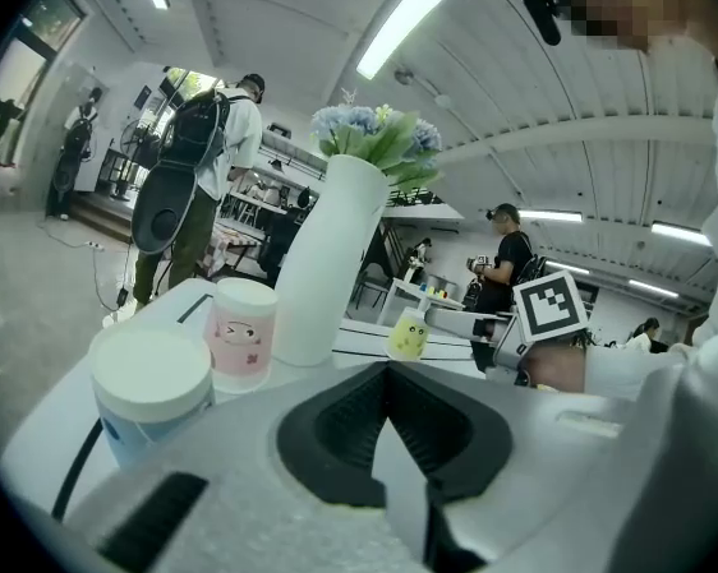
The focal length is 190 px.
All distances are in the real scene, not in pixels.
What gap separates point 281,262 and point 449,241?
441.7 cm

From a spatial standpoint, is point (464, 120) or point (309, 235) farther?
point (464, 120)

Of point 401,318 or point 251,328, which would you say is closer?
point 251,328

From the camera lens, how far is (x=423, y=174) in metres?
0.22

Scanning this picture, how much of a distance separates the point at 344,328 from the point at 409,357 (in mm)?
131

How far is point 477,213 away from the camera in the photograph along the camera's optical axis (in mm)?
3974

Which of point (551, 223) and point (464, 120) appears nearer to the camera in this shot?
point (464, 120)

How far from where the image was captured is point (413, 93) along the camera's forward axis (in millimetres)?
1592

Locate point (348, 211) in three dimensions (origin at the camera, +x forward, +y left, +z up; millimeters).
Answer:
(193, 12, 79)

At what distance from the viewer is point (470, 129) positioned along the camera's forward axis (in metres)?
1.71

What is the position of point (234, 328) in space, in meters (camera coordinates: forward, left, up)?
(0.135, 0.094, -0.033)

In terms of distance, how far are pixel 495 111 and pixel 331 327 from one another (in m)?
2.67

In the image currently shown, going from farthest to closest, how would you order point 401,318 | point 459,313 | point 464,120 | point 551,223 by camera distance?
point 551,223, point 464,120, point 401,318, point 459,313

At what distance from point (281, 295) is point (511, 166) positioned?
11.136 feet

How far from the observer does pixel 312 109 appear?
2.32m

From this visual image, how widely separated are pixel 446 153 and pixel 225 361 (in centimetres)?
346.2

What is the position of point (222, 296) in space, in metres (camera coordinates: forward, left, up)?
(0.134, 0.103, -0.009)

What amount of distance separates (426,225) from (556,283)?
5796 millimetres

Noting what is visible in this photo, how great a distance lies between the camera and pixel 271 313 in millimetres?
157

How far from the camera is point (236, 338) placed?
0.447ft

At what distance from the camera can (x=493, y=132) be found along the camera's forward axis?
5.207 feet

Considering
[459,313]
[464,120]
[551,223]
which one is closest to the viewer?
[459,313]

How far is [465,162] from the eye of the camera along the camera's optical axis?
8.144 ft
